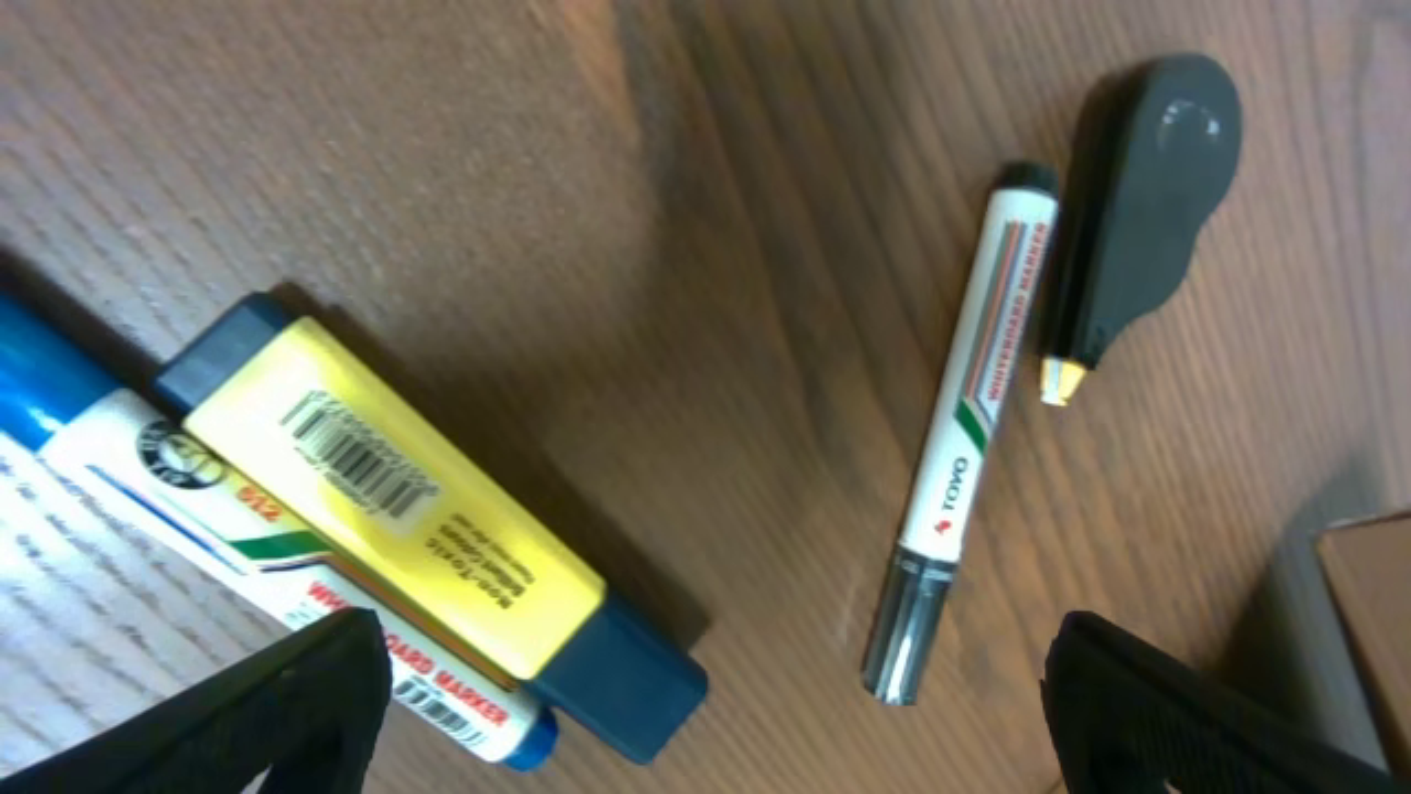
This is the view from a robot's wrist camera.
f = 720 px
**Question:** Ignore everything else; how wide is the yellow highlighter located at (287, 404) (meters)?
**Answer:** Looks like 0.025 m.

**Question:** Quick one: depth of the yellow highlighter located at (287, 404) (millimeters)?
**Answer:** Roughly 117 mm from the viewpoint.

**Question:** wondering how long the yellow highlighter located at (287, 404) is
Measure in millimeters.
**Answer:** It comes to about 114 mm.

